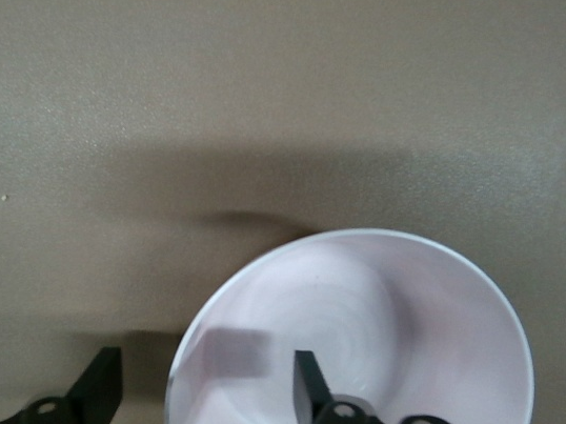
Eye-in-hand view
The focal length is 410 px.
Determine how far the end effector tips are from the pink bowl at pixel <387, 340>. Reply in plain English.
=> The pink bowl at pixel <387, 340> sits 7.7 cm from the gripper's fingertips.
